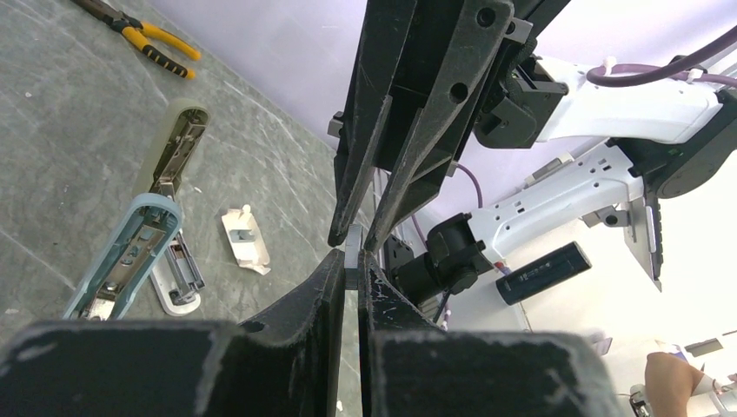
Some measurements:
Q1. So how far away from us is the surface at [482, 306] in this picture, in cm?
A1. The surface at [482, 306] sits about 78.9 cm away.

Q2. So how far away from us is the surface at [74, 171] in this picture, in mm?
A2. 306 mm from the camera.

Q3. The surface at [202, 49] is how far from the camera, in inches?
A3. That's 21.6 in.

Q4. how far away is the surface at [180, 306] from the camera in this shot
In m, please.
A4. It's 0.302 m away.

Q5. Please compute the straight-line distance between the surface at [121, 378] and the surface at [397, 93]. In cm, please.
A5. I get 16.5 cm.

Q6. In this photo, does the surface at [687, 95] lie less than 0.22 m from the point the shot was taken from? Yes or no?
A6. No

